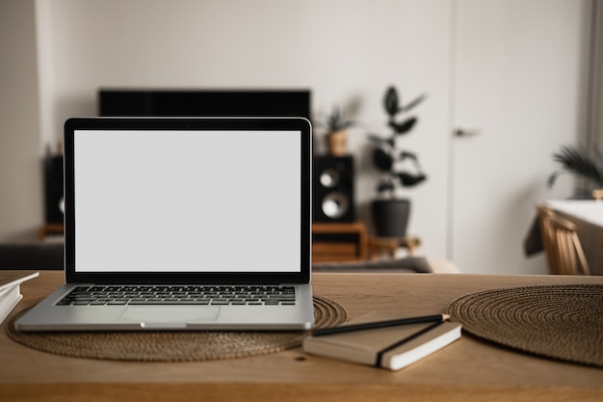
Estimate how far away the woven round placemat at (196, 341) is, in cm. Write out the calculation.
Edges: (6, 333), (347, 320)
Real size ≈ 36.2 cm
Size in pixels = √((347 − 6)² + (333 − 320)²) = 341 px
Focal length ≈ 690 px
Distance from the camera = focal length × real size / size in pixels = 690 × 36.2 / 341 = 73.2 cm
